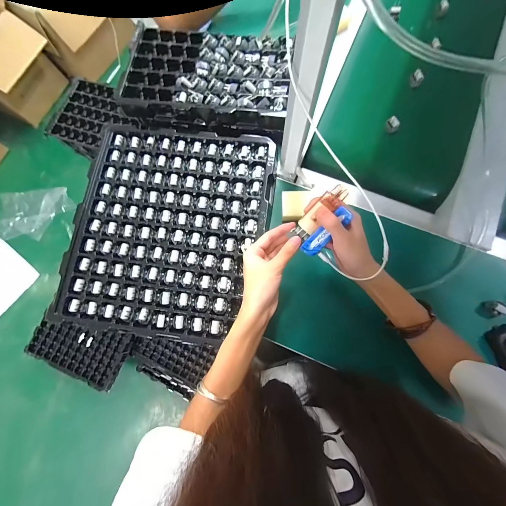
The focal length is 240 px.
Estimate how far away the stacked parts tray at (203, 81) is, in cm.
48.3
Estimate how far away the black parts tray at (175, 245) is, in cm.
44.7
